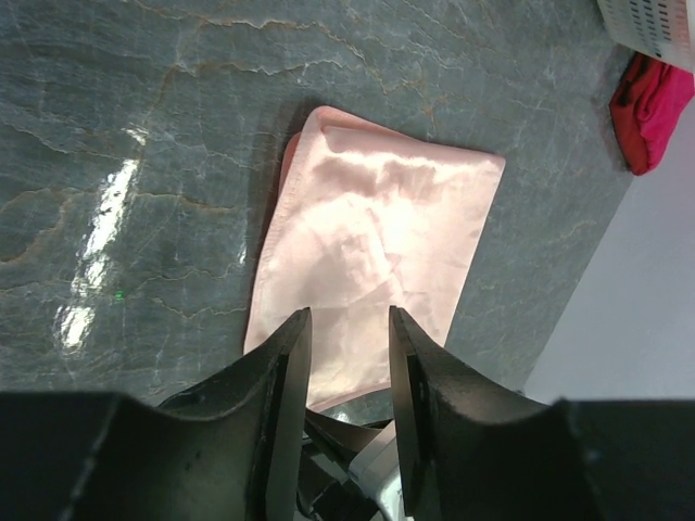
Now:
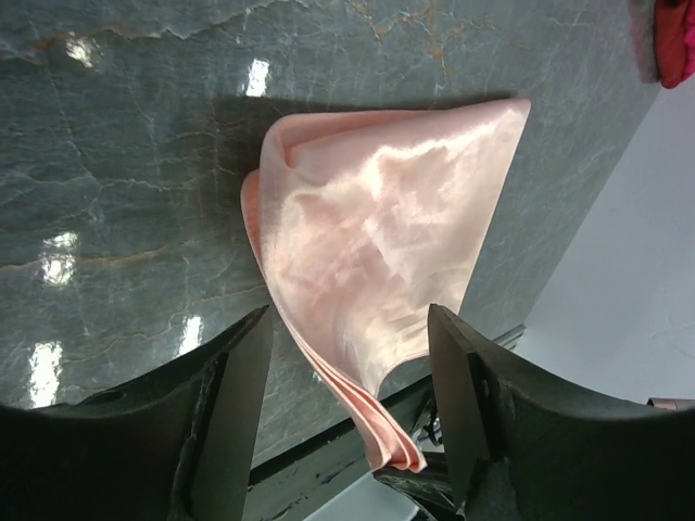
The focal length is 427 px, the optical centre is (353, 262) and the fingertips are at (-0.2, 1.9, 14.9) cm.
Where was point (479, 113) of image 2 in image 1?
[462, 154]
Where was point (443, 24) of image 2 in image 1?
[431, 91]
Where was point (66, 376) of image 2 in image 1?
[156, 288]
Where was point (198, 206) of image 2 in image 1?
[259, 184]
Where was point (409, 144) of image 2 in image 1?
[408, 155]
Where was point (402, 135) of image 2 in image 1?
[402, 146]
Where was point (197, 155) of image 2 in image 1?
[264, 148]
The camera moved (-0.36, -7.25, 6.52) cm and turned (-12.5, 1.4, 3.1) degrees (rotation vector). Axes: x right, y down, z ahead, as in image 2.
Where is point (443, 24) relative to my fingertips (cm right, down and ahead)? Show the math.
Match in image 1: (431, 91)
Lens distortion: small
Corrected for the turn = (431, 91) rotated by (12.5, -1.4, -3.1) degrees = (416, -33)
Shift in y = -33 - 24 = -57 px
Pixels from centre = -33 - 262 = -295 px
Depth = (focal length * move down - pixels from centre * move ahead) / shift = (427 * (-7.25) - (-295) * 6.52) / (-57) = (-3095.75 - (-1923.4)) / (-57) = -1172.35 / (-57) = 20.6 cm
Right of the camera ~ 4.4 cm
Down from the camera ~ -11.6 cm
Offset = (right, down, depth) - fingertips = (4.4, -11.6, 20.6) - (-0.2, 1.9, 14.9) = (4.6, -13.5, 5.7) cm
Would the fingertips close on that exact spot? no
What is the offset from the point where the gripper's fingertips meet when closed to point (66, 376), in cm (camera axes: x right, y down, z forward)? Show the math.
Match in image 1: (156, 288)
Lens distortion: small
Corrected for the turn = (156, 288) rotated by (12.5, -1.4, -3.1) degrees = (141, 205)
Shift in y = 205 - 376 = -171 px
Pixels from centre = 205 - 262 = -57 px
Depth = (focal length * move down - pixels from centre * move ahead) / shift = (427 * (-7.25) - (-57) * 6.52) / (-171) = (-3095.75 - (-371.64)) / (-171) = -2724.11 / (-171) = 15.9 cm
Right of the camera = (x - centre x) * depth / focal length = (66 - 353) * 15.9 / 427 = -10.7 cm
Down from the camera = (y - centre y) * depth / focal length = (376 - 262) * 15.9 / 427 = 4.2 cm
Offset = (right, down, depth) - fingertips = (-10.7, 4.2, 15.9) - (-0.2, 1.9, 14.9) = (-10.5, 2.3, 1.0) cm
Would the fingertips close on that exact spot? no
